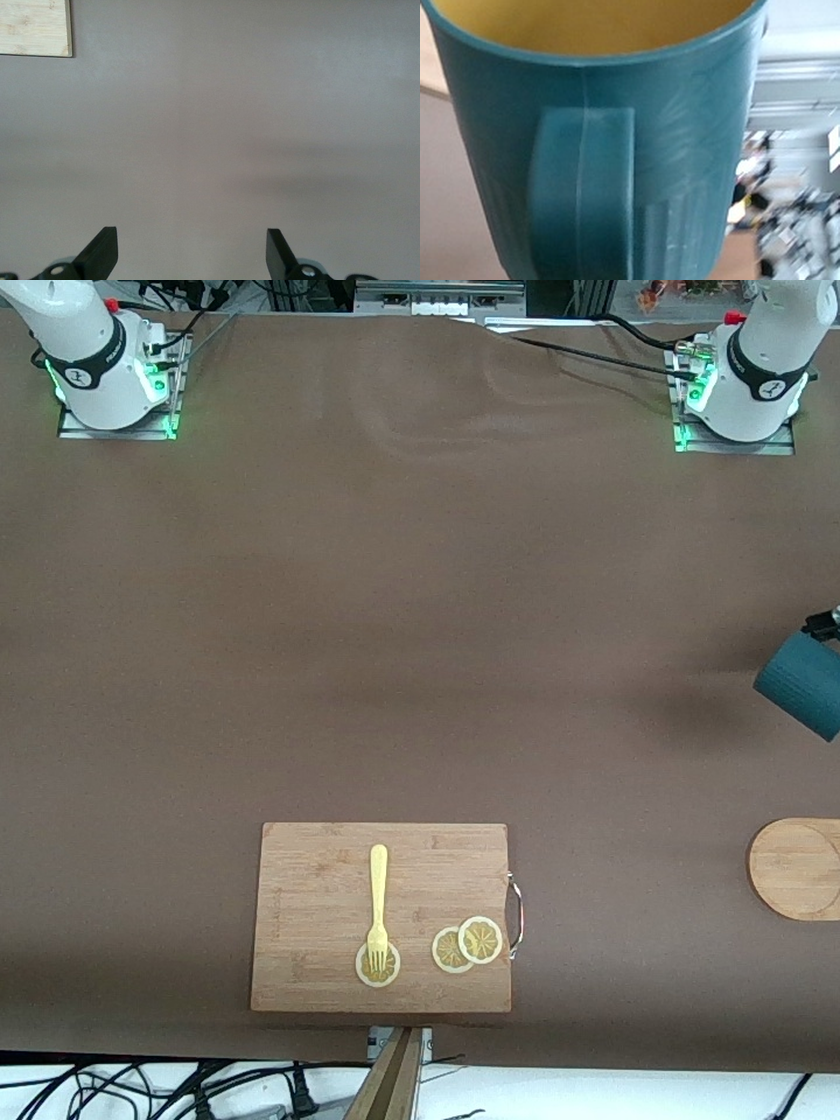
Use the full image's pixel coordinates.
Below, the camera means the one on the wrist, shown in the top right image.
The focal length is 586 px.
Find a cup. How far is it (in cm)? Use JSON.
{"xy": [601, 83], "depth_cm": 9.8}
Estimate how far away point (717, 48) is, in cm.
10.4
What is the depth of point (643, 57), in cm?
9.8
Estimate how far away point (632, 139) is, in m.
0.099
